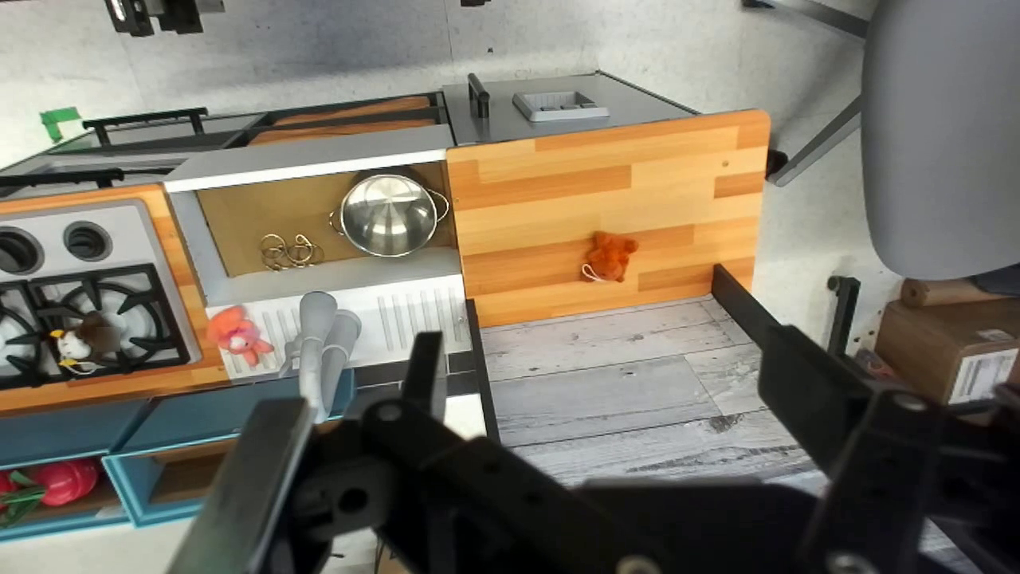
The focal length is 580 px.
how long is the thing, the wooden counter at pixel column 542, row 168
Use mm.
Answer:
It's about 390 millimeters long.
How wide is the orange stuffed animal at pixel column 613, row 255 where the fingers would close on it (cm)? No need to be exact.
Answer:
Around 5 centimeters, I'd say.
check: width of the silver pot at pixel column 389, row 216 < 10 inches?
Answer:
yes
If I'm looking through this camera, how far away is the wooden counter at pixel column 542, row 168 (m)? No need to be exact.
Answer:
0.69 meters, roughly.
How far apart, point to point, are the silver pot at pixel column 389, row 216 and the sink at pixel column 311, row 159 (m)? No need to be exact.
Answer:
Roughly 0.11 meters.
